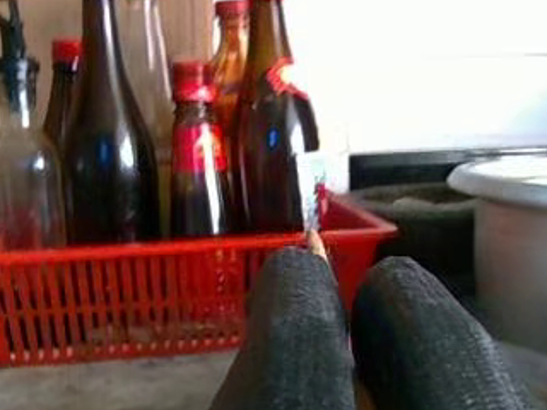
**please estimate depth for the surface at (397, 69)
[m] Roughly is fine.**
About 0.70 m.

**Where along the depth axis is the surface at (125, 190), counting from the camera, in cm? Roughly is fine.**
About 48 cm.

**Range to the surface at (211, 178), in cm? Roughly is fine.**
About 47 cm.

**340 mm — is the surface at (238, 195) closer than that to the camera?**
No.

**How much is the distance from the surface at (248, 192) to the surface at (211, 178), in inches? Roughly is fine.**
About 1 in.

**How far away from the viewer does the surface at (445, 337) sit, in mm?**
About 71 mm.

